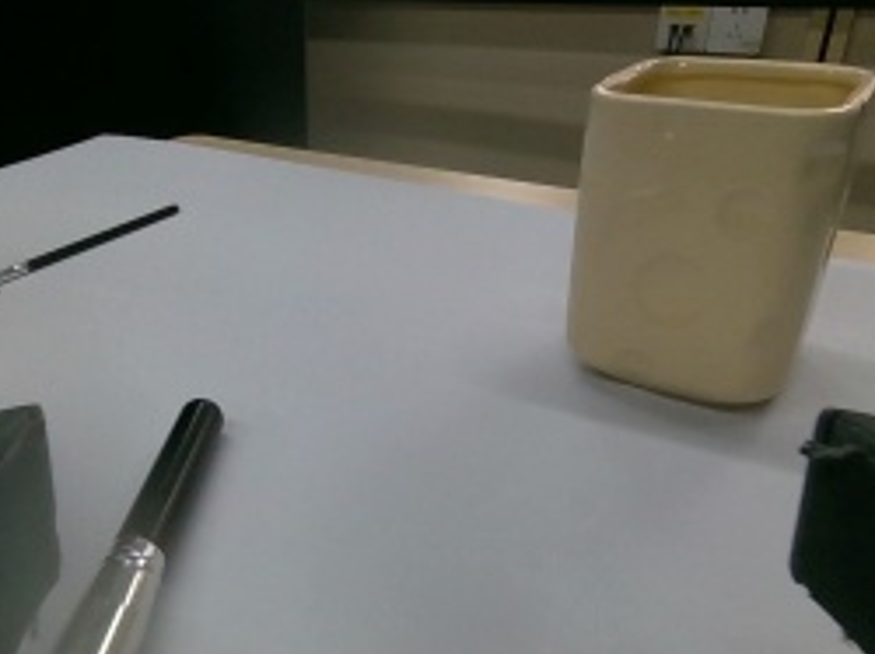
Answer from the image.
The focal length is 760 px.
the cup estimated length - 131 mm
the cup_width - 82 mm
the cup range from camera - 237 mm
